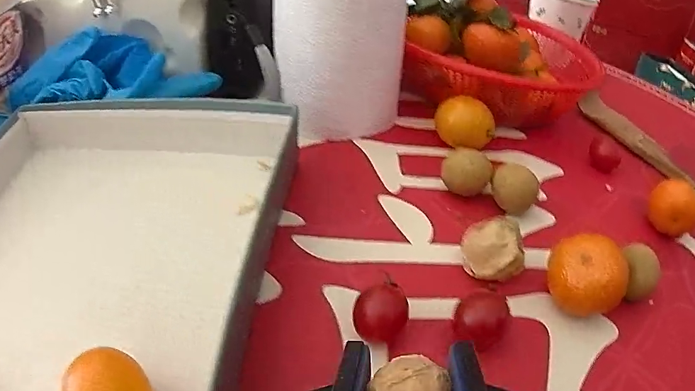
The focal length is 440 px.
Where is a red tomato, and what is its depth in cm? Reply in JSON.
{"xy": [380, 307], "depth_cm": 16.0}
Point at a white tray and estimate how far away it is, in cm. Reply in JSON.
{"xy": [124, 227], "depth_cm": 18.7}
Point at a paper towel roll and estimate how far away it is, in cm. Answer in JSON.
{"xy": [336, 15], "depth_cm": 20.2}
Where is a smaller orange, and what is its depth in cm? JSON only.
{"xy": [674, 211], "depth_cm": 22.0}
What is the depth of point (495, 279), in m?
0.20
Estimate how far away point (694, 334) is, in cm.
18.9
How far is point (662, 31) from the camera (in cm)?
118.5
